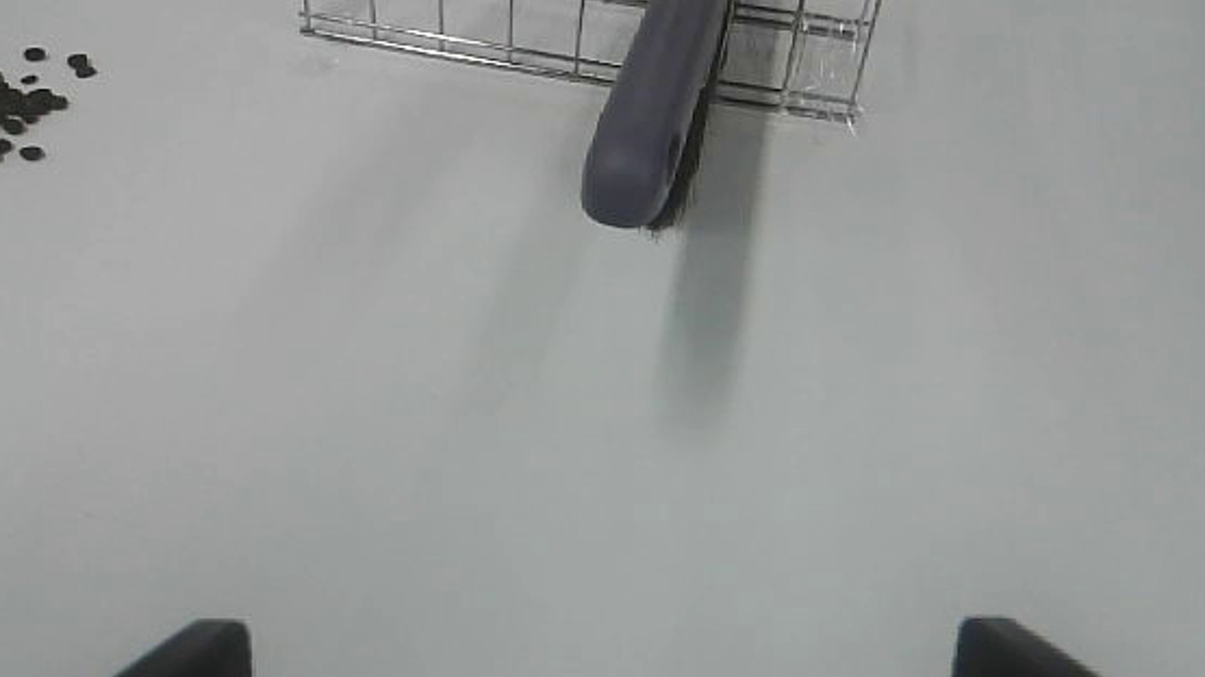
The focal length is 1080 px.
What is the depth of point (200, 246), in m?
0.48
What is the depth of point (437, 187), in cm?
51.4
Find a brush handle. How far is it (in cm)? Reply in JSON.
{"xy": [645, 124], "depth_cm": 34.5}
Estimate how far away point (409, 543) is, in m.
0.39
